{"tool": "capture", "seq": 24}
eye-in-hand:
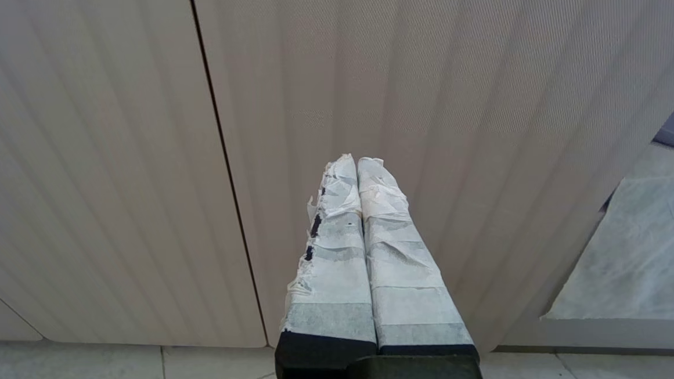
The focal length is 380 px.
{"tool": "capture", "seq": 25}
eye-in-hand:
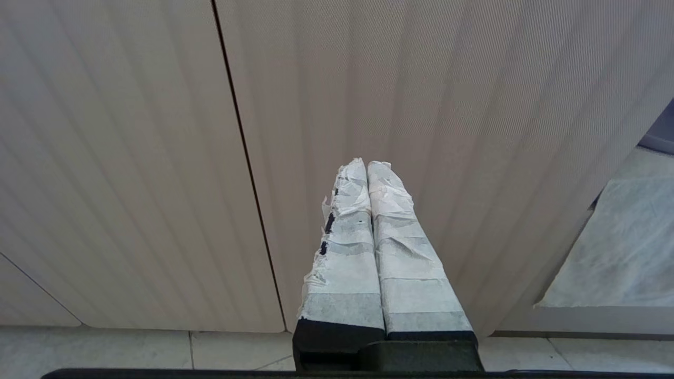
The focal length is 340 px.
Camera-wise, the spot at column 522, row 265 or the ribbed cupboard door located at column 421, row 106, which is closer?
ribbed cupboard door located at column 421, row 106
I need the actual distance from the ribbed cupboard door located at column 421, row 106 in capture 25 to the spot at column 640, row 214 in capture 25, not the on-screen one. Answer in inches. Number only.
14.1
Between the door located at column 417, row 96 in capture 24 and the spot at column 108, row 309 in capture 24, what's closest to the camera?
door located at column 417, row 96 in capture 24
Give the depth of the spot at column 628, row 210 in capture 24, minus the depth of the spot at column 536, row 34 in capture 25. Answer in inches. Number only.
6.9
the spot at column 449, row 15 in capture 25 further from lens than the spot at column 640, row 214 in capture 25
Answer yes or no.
no
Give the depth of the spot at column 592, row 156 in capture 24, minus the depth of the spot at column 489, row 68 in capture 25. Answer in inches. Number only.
3.0
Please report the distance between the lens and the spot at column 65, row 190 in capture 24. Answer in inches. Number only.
16.1
